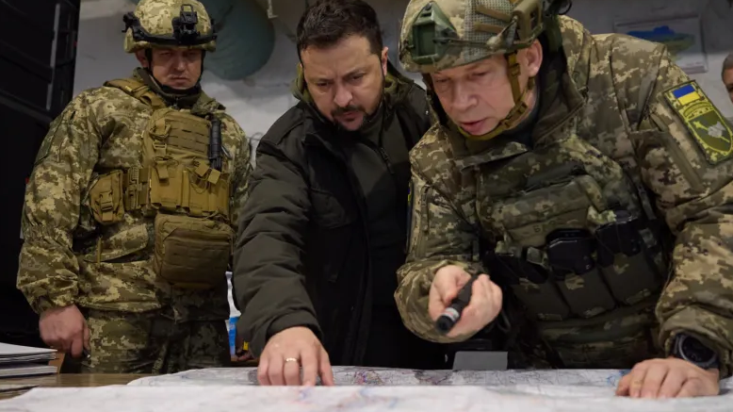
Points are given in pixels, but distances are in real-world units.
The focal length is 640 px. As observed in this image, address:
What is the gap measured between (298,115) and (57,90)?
1156 mm

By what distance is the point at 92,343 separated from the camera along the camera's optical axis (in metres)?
1.64

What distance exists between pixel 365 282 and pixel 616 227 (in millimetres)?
624

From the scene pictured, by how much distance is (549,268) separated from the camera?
3.58 ft

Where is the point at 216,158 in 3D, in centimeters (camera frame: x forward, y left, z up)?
(184, 43, 13)

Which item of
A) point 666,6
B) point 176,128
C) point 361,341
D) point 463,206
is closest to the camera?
point 463,206

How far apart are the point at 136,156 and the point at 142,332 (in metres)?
0.48

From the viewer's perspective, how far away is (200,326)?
5.75ft

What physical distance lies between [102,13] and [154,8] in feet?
8.10

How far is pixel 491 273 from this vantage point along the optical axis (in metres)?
1.16

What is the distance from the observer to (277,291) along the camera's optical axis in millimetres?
1141

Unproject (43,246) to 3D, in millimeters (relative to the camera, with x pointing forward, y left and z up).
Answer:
(1631, 817, -103)

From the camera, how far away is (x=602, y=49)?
43.3 inches

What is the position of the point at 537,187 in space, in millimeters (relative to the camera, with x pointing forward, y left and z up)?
(1073, -287, 32)

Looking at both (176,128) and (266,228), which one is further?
(176,128)

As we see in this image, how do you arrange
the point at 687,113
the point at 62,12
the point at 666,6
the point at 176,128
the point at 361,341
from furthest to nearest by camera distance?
the point at 666,6, the point at 62,12, the point at 176,128, the point at 361,341, the point at 687,113

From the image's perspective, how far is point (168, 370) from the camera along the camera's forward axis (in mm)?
1708

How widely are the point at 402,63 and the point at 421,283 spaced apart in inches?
14.1

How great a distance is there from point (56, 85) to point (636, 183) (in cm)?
194

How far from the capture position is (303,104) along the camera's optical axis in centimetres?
148

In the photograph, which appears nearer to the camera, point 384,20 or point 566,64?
point 566,64

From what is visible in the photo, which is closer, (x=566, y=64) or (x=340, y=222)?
(x=566, y=64)

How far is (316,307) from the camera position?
1510mm
